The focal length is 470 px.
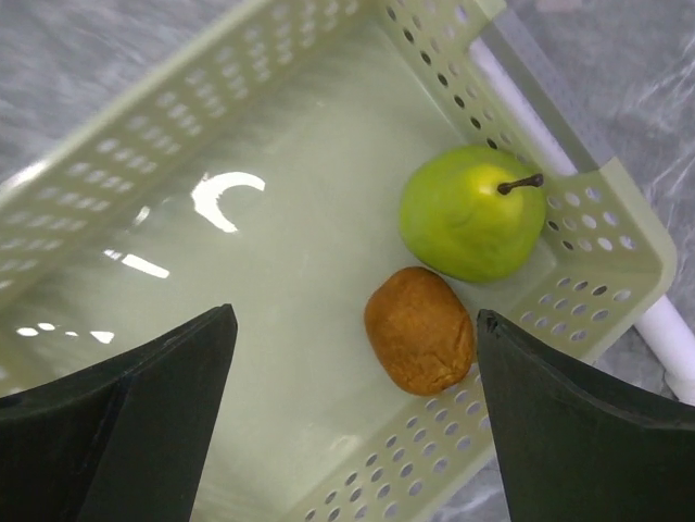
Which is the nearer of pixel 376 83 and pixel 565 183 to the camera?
pixel 565 183

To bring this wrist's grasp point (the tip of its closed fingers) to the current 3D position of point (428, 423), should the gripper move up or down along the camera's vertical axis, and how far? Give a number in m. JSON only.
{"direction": "down", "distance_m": 0.068}

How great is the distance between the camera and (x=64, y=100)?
0.833 feet

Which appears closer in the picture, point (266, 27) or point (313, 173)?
point (266, 27)

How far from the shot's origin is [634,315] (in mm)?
209

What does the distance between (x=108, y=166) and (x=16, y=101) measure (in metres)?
0.094

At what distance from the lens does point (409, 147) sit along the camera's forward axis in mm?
272

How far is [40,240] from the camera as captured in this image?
0.719 ft

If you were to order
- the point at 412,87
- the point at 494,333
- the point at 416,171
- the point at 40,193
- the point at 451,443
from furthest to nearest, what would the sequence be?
the point at 412,87 → the point at 416,171 → the point at 451,443 → the point at 40,193 → the point at 494,333

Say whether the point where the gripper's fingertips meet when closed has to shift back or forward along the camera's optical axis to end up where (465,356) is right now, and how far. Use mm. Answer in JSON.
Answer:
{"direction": "forward", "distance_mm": 94}

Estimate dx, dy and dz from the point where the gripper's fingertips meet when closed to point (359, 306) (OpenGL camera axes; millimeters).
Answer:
(6, -8, -124)

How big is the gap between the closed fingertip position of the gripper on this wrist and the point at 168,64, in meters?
0.118

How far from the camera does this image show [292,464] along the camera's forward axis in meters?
0.275

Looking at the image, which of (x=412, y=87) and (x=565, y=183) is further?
(x=412, y=87)

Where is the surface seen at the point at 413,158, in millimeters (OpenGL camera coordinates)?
(38, 60, -273)

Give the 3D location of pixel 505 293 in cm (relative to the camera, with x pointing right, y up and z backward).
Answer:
(9.7, -2.0, -28.3)

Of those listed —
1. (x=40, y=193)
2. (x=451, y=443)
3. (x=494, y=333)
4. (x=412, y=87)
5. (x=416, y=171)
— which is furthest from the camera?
(x=412, y=87)

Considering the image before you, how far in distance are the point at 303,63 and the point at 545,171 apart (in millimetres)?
144

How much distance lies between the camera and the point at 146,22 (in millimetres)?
256

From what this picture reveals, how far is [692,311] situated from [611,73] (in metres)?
0.165

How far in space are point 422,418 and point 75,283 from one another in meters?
0.201

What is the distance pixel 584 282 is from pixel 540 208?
2.45 inches

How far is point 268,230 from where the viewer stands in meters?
0.266

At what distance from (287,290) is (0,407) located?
0.195 m

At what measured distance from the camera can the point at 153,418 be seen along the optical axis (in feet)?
0.322

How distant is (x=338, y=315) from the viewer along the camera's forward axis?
273 millimetres

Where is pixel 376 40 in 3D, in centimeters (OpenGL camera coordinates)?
(1.7, 12.5, -26.7)
